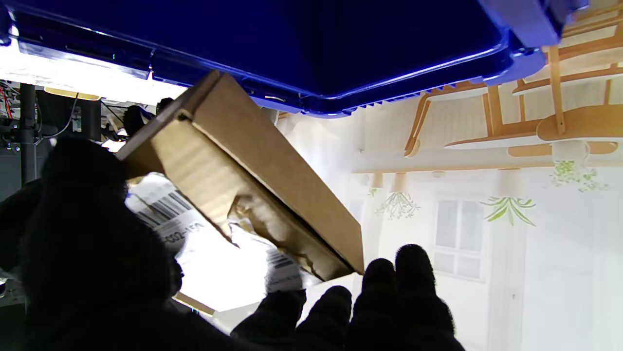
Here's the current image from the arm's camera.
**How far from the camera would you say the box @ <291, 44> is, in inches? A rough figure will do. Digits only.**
10

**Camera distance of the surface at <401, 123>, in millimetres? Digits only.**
667

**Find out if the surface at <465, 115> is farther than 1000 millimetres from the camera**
no

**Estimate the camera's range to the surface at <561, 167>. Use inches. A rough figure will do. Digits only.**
18

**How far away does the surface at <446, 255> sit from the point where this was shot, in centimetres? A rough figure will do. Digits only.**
53

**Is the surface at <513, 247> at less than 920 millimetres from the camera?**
yes

